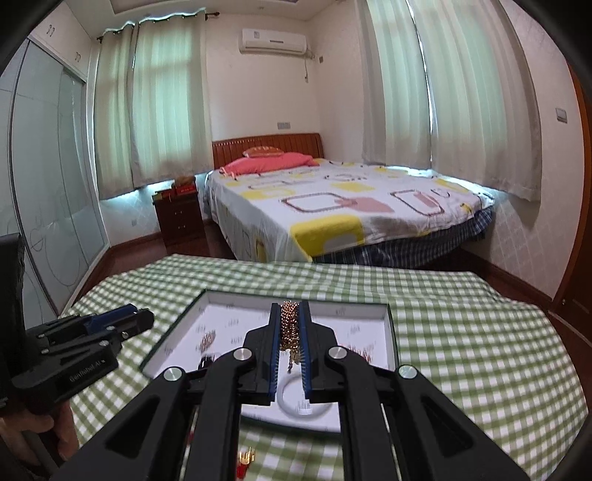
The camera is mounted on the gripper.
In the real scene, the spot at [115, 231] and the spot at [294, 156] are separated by 2172 millimeters, point to point.
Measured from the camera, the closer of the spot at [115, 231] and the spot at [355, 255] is the spot at [355, 255].
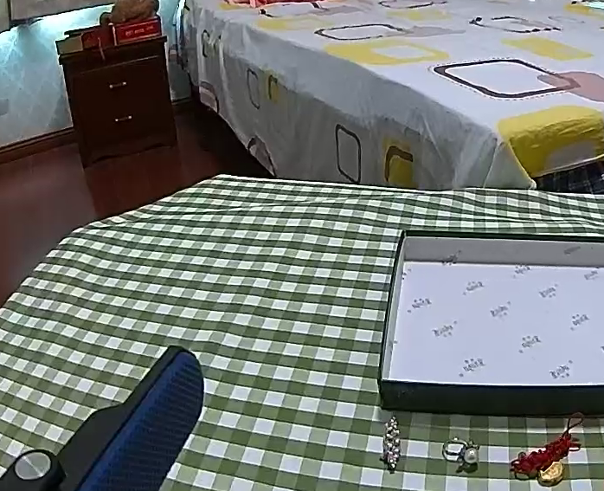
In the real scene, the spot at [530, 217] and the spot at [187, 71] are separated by 2006 millimeters, point to point.
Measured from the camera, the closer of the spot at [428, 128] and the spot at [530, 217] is the spot at [530, 217].
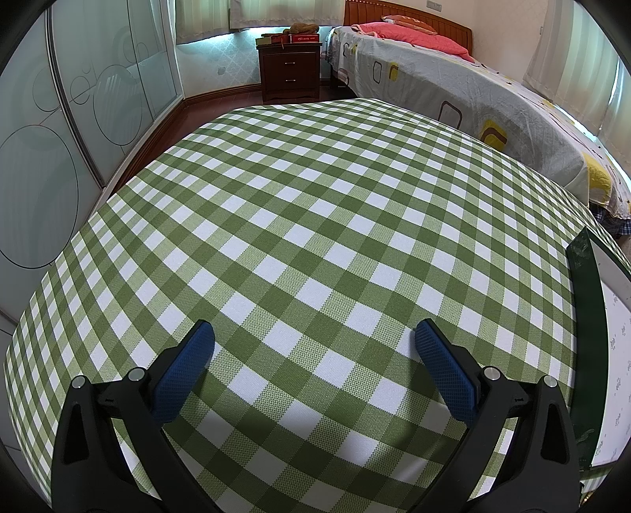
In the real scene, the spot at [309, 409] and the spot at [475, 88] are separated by 701 millimeters, point to point.
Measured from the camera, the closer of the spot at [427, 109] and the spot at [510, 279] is the spot at [510, 279].
